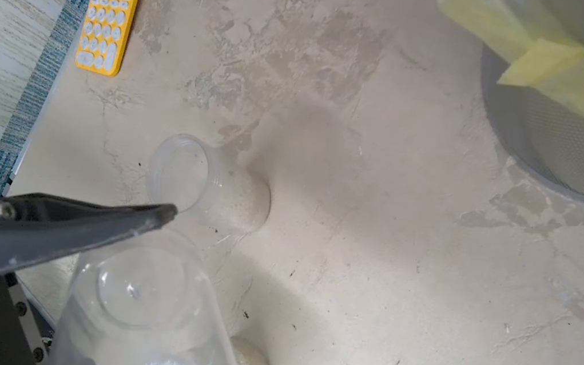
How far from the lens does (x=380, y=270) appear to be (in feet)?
1.182

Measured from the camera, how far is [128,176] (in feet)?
1.617

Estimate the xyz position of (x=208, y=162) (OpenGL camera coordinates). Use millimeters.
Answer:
(-67, 14, -307)

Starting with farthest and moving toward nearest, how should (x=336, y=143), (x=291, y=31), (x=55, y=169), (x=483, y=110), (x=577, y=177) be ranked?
(x=55, y=169), (x=291, y=31), (x=336, y=143), (x=483, y=110), (x=577, y=177)

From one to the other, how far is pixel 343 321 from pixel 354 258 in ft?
0.187

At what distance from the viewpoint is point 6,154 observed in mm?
635

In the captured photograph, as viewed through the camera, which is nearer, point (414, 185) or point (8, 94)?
point (414, 185)

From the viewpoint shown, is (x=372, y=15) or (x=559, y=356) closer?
(x=559, y=356)

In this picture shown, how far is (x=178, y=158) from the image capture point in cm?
31.4

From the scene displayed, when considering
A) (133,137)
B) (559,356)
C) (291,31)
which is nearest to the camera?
(559,356)

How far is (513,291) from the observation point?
0.321 metres

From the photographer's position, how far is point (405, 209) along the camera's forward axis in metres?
0.365

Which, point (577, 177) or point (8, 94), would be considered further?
point (8, 94)

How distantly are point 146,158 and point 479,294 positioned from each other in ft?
1.300

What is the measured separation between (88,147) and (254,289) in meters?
0.315

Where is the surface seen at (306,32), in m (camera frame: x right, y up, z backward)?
(0.014, 0.149, -0.442)

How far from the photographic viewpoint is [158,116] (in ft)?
1.622

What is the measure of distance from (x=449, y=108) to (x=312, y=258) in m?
0.181

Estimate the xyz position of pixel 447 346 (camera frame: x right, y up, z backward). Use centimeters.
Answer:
(13.2, -13.3, -32.8)

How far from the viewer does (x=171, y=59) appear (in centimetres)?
50.5

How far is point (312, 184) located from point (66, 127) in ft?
1.276

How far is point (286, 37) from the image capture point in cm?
45.0

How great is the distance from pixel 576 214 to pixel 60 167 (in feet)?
1.980
